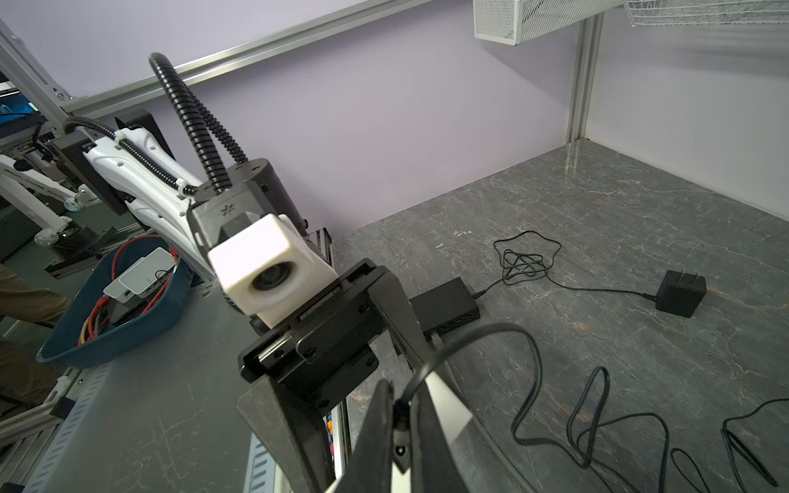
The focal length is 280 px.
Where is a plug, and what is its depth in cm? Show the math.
Pixel: (683, 288)
Edges: (676, 313), (686, 273)
Span in pixels = sqrt((686 - 676)**2 + (313 - 273)**2) = 41 px
Physical span ~ 5.2 cm
Distance from the camera = focal length * physical span / span in pixels = 280 * 5.2 / 41 = 35.5 cm
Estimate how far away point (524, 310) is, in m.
0.42
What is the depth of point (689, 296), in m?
0.34
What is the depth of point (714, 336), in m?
0.34
